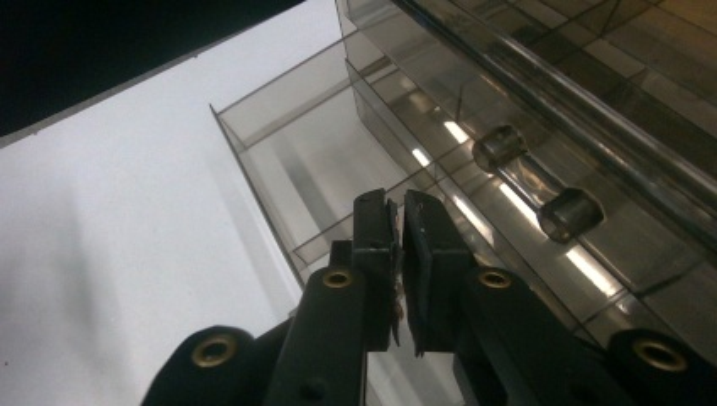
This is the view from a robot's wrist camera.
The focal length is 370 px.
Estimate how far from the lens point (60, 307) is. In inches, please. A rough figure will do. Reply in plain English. The distance from the camera to point (60, 307) is 8 inches.
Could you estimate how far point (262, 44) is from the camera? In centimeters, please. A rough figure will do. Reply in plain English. Looking through the camera, point (262, 44) is about 27 centimeters away.
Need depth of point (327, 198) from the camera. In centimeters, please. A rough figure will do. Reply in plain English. The camera sees point (327, 198) at a depth of 20 centimeters.
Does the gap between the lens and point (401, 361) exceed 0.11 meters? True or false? True
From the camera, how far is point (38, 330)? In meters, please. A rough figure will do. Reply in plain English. Point (38, 330) lies at roughly 0.19 meters from the camera.
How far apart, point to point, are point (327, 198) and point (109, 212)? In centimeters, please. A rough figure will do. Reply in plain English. Measured in 3D, the distance from point (327, 198) to point (109, 212) is 13 centimeters.
